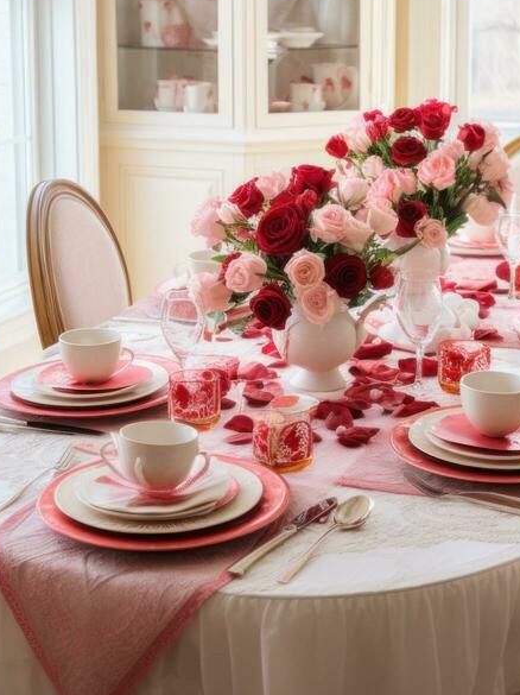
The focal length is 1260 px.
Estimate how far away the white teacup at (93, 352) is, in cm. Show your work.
Edges: (59, 352), (121, 352)
Actual size ≈ 9.1 cm
Size in the image = 121 − 59 = 62 px
Depth = focal length × actual size ÷ size in the image = 1260 × 9.1 ÷ 62 = 184.9 cm
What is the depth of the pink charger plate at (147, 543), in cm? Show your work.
Edges: (36, 506), (289, 500)
Actual size ≈ 27.9 cm
Size in the image = √((289 − 36)² + (506 − 500)²) = 253 px
Depth = focal length × actual size ÷ size in the image = 1260 × 27.9 ÷ 253 = 138.9 cm
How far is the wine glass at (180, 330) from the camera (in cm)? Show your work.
Edges: (172, 287), (191, 355)
Actual size ≈ 10.3 cm
Size in the image = √((191 − 172)² + (355 − 287)²) = 71 px
Depth = focal length × actual size ÷ size in the image = 1260 × 10.3 ÷ 71 = 182.8 cm
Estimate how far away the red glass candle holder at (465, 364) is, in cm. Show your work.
Edges: (457, 341), (457, 394)
Actual size ≈ 8.2 cm
Size in the image = 394 − 341 = 53 px
Depth = focal length × actual size ÷ size in the image = 1260 × 8.2 ÷ 53 = 194.9 cm
